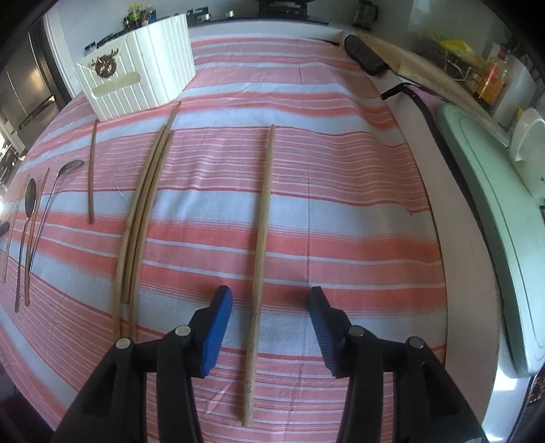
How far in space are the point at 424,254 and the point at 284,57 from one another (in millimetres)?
403

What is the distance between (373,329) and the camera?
111 mm

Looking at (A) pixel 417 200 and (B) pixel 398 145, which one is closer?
(A) pixel 417 200

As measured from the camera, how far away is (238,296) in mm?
124

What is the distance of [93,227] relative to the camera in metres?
0.14

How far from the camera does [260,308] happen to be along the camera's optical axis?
0.395ft

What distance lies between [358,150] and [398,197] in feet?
0.19

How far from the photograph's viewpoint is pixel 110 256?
0.13 metres

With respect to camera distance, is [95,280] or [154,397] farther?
[95,280]

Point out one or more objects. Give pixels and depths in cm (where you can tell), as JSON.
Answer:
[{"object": "white slatted utensil box", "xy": [136, 78], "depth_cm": 16.8}, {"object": "pale green board", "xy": [494, 238]}, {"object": "white kettle", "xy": [528, 153]}]

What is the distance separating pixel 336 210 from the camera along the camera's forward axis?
0.15 m

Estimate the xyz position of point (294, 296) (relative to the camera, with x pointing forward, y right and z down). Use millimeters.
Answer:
(123, 15, 37)

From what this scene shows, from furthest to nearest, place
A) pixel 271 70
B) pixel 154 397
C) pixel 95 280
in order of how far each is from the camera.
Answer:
pixel 271 70, pixel 95 280, pixel 154 397

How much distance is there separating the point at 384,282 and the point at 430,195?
90 mm

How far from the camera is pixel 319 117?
192 millimetres

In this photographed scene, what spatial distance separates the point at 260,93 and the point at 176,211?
0.596ft

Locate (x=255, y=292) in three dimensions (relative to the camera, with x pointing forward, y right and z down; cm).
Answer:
(12.5, -0.9, 3.5)

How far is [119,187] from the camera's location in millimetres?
160
